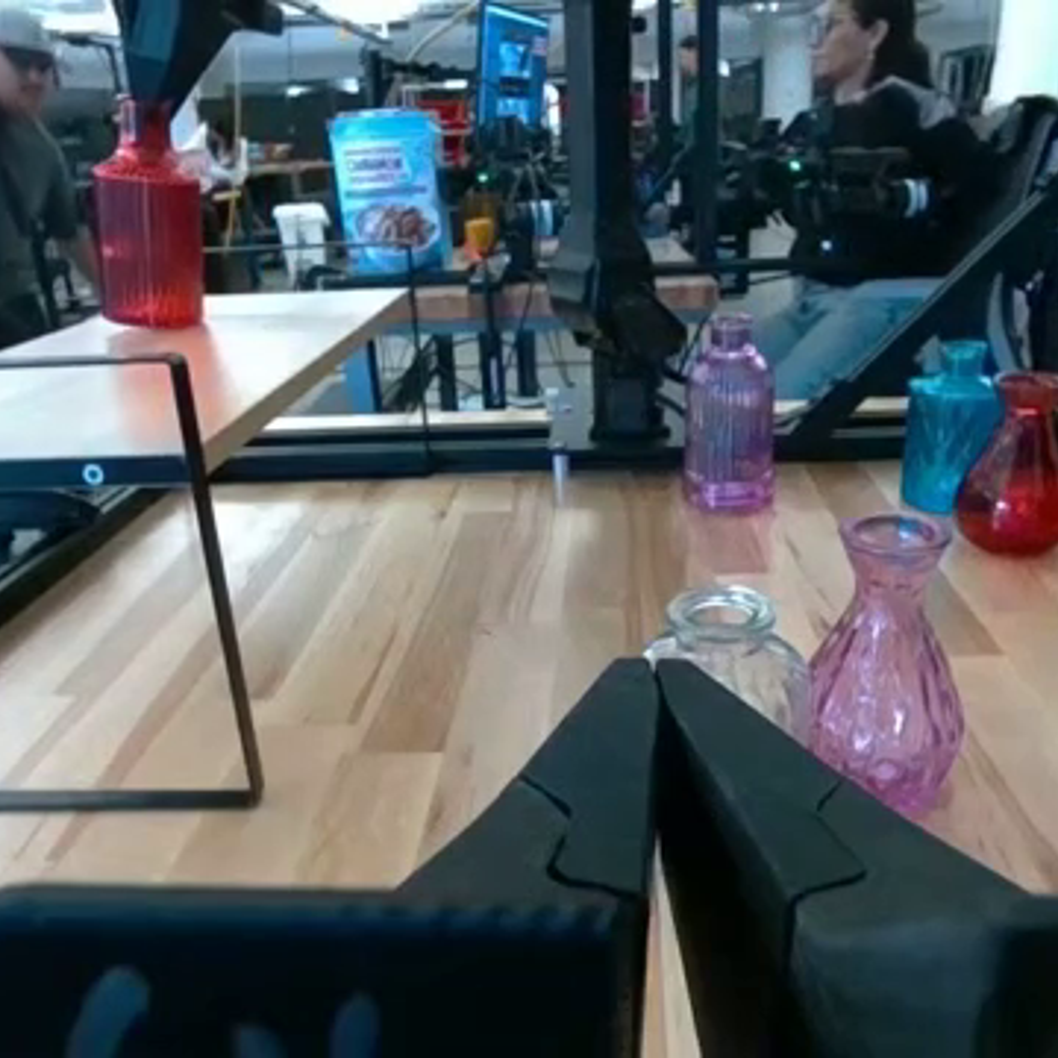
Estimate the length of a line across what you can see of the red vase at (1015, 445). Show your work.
Actual size: about 10.8 cm
Edge pixels: (1015, 374), (1015, 553)
Apparent size = 553 - 374 = 179 px
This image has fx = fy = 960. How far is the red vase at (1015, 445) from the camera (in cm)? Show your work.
Distance = focal length * actual size / apparent size = 960 * 10.8 / 179 = 57.9 cm
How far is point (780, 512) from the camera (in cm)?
65.5
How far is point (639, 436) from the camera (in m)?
0.75
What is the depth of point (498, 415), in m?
0.84
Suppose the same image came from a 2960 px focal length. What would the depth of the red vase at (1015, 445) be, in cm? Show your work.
Distance = focal length * actual size / apparent size = 2960 * 10.8 / 179 = 178.6 cm
